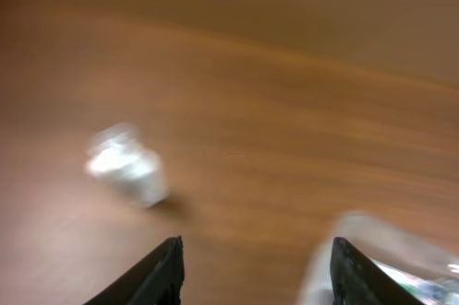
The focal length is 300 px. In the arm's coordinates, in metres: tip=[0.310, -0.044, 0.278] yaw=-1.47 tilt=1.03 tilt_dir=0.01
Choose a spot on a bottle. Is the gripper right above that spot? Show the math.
Bottle: at (124, 164)
Going straight down, the gripper lands: below the image
Error right in the image ≈ -0.107 m
Error up in the image ≈ 0.120 m
Image right, in the arm's axes = (cos(yaw), sin(yaw)) = (cos(-1.47), sin(-1.47)) = (0.101, -0.995)
Image up, in the arm's axes = (-sin(yaw), cos(yaw)) = (0.995, 0.101)
Move = error right × image right + error up × image up = -0.107 × (0.101, -0.995) + 0.120 × (0.995, 0.101) = (0.109, 0.119) m
New position = tip + move = (0.310, -0.044) + (0.109, 0.119) = (0.419, 0.075) m
Length of the move = √(0.109² + 0.119²) = 0.161 m
Lined up (within 0.02 m)? 0.161 ≥ 0.02, so no
